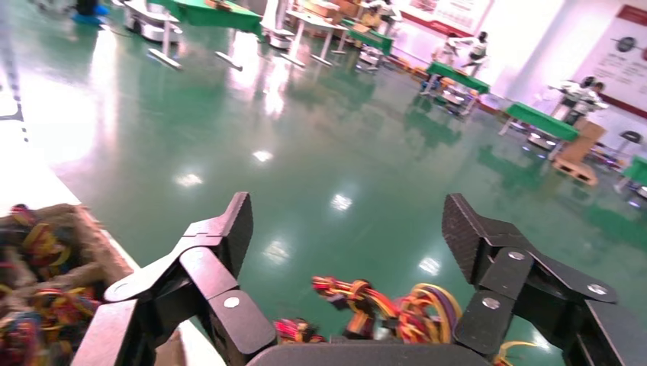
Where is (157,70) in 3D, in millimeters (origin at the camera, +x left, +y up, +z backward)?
(1588, 1099, -3121)

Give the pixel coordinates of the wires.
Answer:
(397, 306)

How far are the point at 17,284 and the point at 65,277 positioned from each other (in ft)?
0.134

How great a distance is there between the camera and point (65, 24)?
10.812ft

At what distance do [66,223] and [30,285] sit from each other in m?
0.095

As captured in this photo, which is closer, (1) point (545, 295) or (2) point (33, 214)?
(1) point (545, 295)

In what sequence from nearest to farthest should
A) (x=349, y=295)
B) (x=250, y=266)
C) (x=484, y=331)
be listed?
(x=484, y=331), (x=349, y=295), (x=250, y=266)

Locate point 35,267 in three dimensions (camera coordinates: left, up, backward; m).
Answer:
(0.349, -0.097, -0.396)

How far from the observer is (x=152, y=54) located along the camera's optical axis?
3.369 meters

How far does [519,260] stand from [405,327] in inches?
11.39

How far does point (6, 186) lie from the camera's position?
2.394 ft

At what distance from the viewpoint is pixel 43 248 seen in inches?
15.81

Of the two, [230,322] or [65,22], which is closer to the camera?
[230,322]

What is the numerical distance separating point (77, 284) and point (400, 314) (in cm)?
38.3

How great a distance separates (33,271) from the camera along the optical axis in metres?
0.392

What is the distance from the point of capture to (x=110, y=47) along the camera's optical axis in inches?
125.48

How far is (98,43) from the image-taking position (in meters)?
3.157

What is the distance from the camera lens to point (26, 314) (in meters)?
0.315
